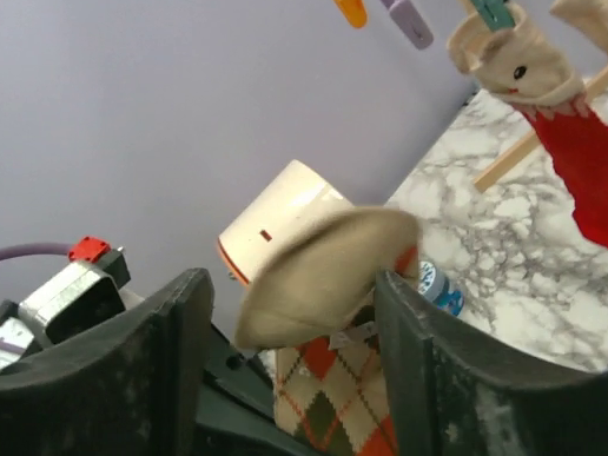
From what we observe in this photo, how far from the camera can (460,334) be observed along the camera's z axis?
0.089 m

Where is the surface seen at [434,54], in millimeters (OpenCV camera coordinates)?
(265, -353, 927)

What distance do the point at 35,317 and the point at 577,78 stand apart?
337 millimetres

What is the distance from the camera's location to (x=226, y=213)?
838mm

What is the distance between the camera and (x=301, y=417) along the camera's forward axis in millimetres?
219

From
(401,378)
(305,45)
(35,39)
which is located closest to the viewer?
(401,378)

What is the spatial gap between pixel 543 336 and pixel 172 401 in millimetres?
528

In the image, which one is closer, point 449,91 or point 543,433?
point 543,433

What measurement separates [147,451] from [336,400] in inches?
5.34

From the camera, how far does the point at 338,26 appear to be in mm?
832

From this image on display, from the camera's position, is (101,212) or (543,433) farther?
(101,212)

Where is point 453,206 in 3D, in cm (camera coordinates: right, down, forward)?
(24.8, -3.6, 76.6)

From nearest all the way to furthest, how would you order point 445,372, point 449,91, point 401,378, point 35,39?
point 445,372 < point 401,378 < point 35,39 < point 449,91

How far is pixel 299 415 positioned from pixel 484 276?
48.8 cm

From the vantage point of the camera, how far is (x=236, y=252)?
62.6cm

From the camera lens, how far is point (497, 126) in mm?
813

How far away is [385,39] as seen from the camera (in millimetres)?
877

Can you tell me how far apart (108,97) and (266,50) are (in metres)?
0.272

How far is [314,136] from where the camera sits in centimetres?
86.7

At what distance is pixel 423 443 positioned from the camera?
0.085 metres

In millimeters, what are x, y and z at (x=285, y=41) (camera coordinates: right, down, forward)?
(-32, -326, 801)

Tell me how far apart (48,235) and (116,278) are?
55.8 centimetres

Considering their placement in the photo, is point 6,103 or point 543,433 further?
point 6,103
